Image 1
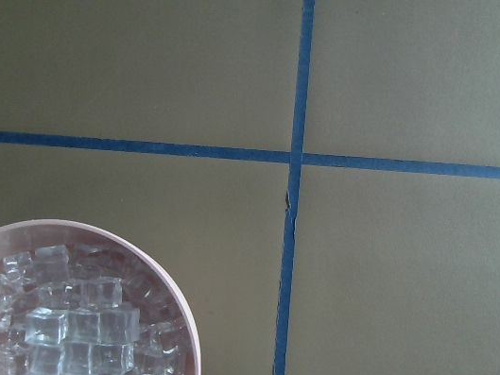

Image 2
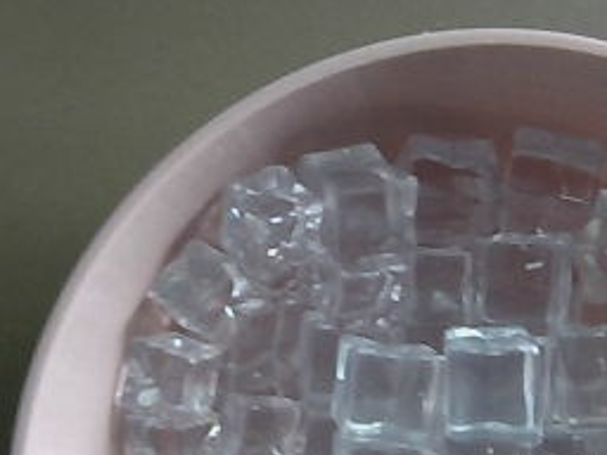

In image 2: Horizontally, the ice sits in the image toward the right.
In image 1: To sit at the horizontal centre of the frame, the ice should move right.
